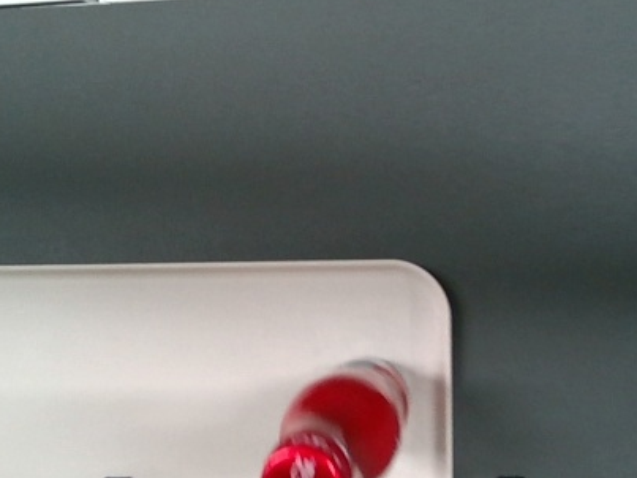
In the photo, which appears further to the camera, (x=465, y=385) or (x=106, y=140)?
(x=106, y=140)

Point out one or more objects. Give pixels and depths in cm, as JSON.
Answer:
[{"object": "tray", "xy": [73, 372], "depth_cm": 39.4}, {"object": "bottle", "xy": [335, 442], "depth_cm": 19.7}]

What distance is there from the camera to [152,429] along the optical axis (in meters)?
0.381

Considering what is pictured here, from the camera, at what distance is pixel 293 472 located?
187 mm

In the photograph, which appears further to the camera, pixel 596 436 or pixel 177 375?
pixel 177 375

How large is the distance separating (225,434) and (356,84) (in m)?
0.233

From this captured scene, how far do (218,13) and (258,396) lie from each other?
248 mm

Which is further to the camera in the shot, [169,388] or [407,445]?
[169,388]

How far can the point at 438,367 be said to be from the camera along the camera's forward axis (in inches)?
14.04

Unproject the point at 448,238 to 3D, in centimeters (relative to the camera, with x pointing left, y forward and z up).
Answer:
(-7.9, 36.7, 0.0)

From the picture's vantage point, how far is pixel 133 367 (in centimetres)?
38.8

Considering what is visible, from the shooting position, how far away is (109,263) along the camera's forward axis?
0.399 metres

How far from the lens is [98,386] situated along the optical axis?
390 mm

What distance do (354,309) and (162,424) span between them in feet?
0.465

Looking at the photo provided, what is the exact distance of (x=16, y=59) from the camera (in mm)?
428

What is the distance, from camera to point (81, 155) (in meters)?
0.412

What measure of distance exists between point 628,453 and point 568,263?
115 millimetres

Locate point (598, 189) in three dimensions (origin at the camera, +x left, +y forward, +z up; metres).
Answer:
(-0.167, 0.357, 0.029)
